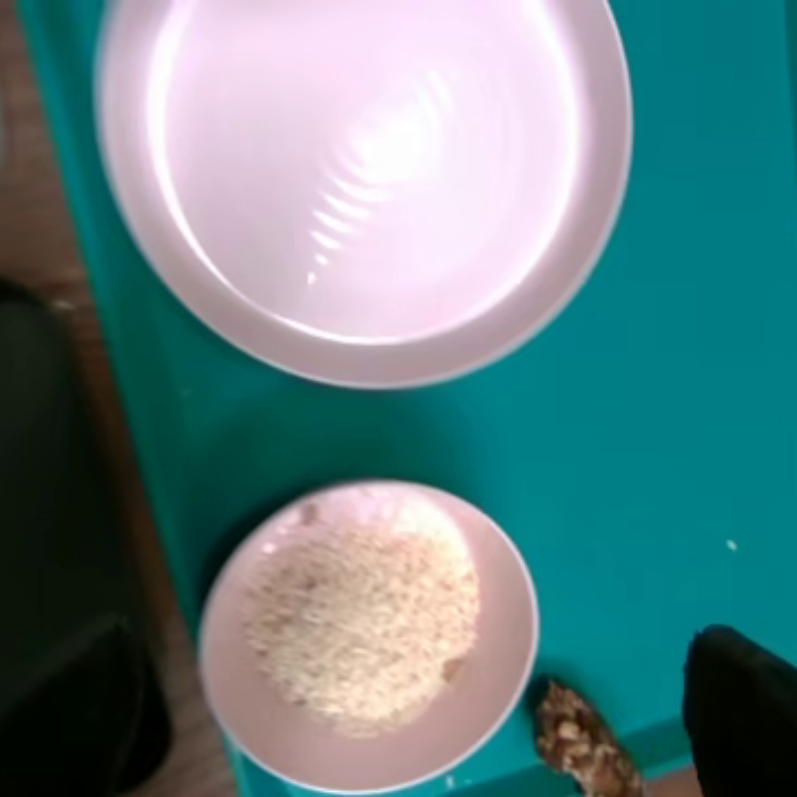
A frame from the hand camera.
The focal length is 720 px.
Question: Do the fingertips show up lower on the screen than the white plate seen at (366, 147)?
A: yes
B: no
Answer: A

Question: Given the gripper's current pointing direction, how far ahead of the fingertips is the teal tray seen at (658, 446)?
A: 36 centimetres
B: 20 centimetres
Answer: B

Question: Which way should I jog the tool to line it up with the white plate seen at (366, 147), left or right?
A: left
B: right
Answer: A

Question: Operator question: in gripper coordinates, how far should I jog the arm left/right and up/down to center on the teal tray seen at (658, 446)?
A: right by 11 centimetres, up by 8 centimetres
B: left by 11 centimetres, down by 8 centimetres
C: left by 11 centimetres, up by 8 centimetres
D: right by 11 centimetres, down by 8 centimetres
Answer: D

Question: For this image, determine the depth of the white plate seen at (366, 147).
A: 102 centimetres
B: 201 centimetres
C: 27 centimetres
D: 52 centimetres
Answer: C

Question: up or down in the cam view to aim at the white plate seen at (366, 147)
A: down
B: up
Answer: B

